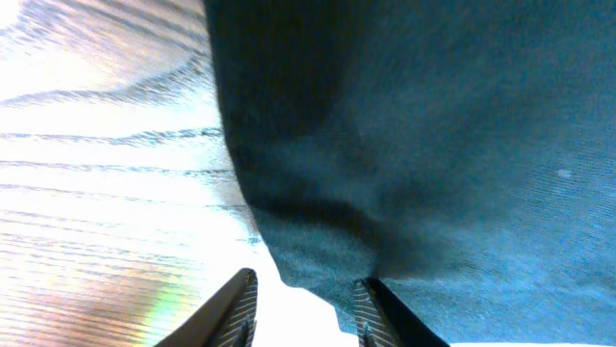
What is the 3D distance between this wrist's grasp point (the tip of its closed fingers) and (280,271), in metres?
0.01

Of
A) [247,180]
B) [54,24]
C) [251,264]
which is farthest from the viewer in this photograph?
[251,264]

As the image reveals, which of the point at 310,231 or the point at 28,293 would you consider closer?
the point at 310,231

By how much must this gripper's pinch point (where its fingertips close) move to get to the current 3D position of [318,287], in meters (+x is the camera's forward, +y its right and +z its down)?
(0.017, 0.004, 0.007)

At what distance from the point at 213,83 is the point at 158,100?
0.01 m

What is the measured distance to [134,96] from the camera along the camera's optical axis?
0.07 meters

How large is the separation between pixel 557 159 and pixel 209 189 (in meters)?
0.09

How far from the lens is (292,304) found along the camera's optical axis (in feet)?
0.40

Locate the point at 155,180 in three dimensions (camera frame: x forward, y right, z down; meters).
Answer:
(0.087, -0.043, 0.002)

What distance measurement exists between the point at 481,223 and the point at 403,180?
1.13 inches

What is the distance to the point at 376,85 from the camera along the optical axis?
0.07 metres

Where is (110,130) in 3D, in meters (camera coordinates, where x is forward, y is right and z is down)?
(0.077, -0.050, -0.011)

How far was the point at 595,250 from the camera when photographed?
9.4 cm

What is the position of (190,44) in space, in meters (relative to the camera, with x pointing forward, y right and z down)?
(0.065, -0.025, -0.027)

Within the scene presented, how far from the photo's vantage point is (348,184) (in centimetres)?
8.6

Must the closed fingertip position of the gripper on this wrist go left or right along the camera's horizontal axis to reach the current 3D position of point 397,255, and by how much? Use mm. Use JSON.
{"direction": "right", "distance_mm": 29}

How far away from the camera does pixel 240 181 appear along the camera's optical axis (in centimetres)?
8.6

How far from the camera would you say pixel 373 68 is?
0.07m

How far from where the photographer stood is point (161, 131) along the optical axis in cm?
7.7

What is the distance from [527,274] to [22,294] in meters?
0.19

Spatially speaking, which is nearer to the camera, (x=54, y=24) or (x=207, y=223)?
(x=54, y=24)

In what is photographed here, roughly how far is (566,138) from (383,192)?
0.149ft

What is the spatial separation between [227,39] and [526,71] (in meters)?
0.06

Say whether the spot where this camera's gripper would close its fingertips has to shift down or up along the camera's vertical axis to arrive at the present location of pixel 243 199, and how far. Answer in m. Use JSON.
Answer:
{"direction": "up", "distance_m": 0.027}

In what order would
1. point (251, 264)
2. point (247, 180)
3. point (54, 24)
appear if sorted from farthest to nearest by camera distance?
point (251, 264) > point (247, 180) > point (54, 24)

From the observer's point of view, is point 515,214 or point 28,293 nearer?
point 515,214

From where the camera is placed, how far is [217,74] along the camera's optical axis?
6.9cm
